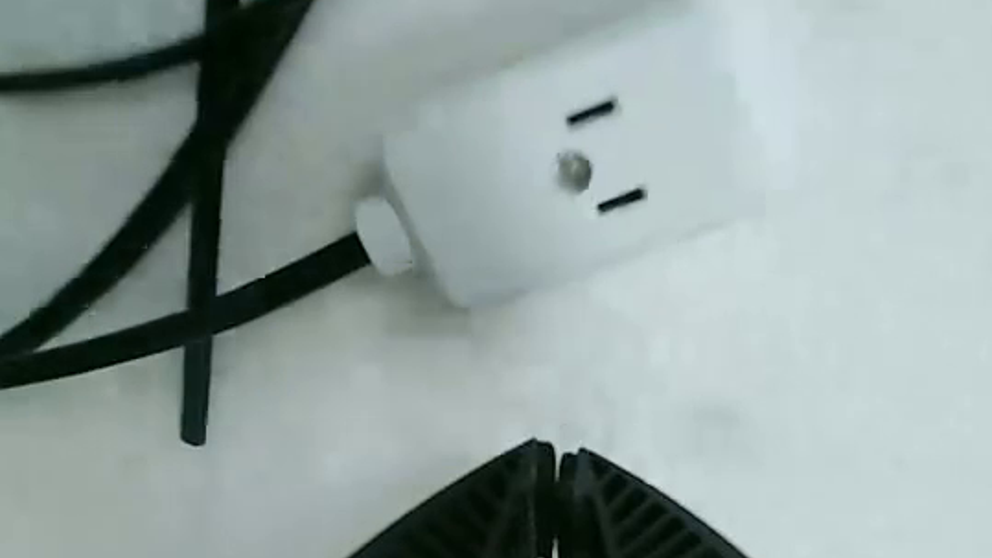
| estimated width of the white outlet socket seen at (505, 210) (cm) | 3.1 |
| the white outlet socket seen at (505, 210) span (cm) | 5.1 |
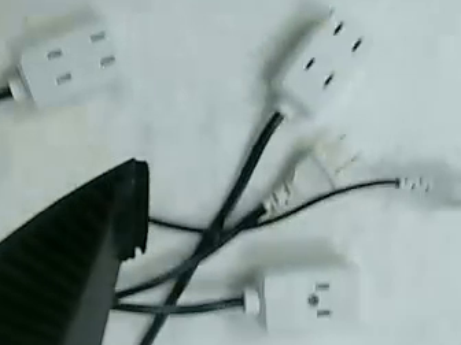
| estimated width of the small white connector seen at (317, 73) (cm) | 3.4 |
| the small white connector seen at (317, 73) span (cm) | 5.7 |
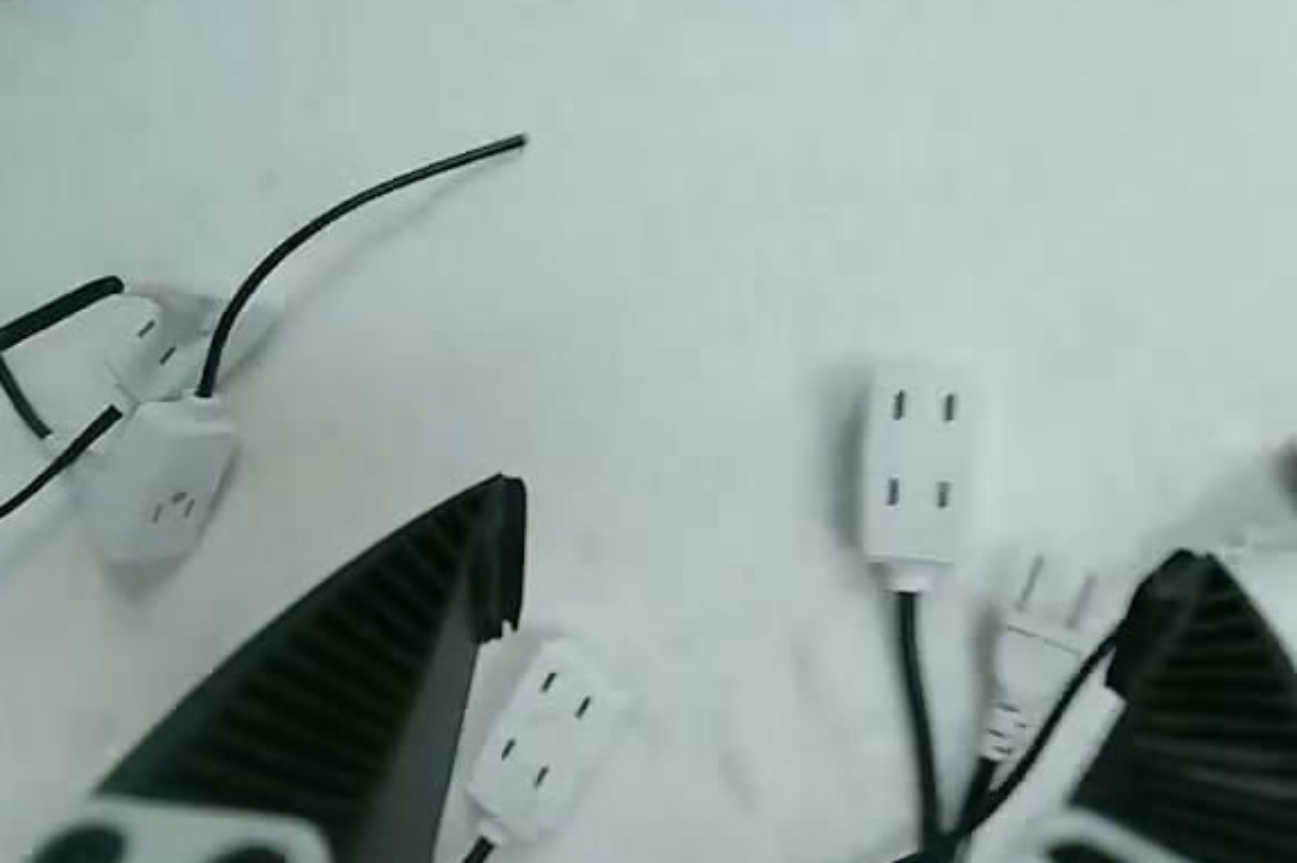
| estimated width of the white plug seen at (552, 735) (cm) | 3.1 |
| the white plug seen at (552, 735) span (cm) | 6.0 |
